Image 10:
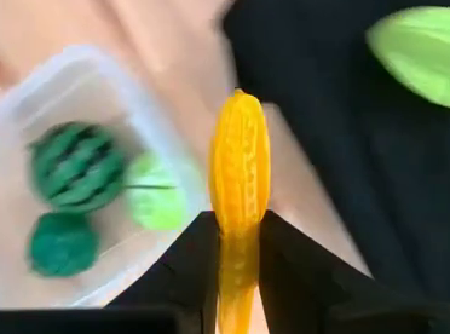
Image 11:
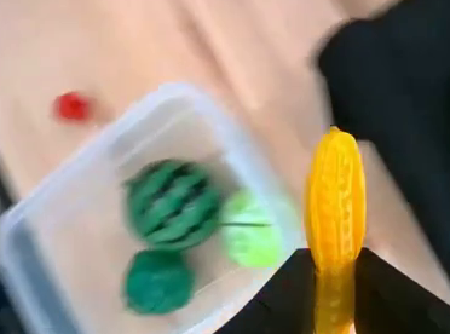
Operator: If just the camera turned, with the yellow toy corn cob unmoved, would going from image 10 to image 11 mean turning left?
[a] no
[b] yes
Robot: b
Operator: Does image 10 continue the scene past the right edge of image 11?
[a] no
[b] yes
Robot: b
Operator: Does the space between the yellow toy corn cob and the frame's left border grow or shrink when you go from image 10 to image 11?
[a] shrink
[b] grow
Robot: b
